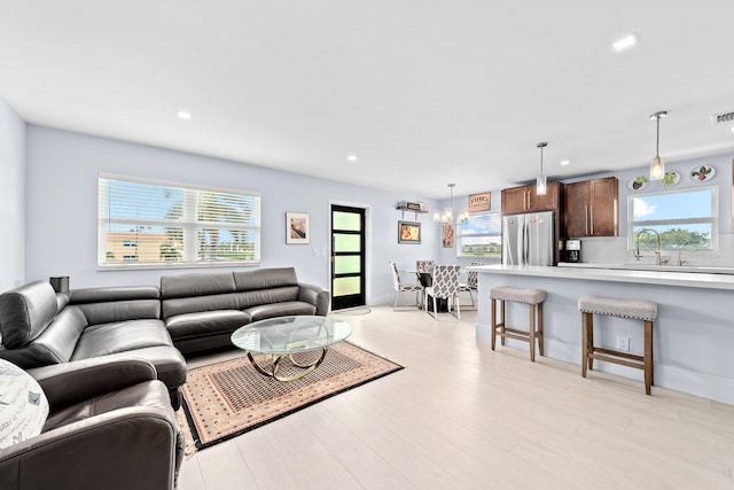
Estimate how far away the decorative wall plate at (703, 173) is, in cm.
406.2
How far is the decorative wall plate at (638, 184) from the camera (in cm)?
459.8
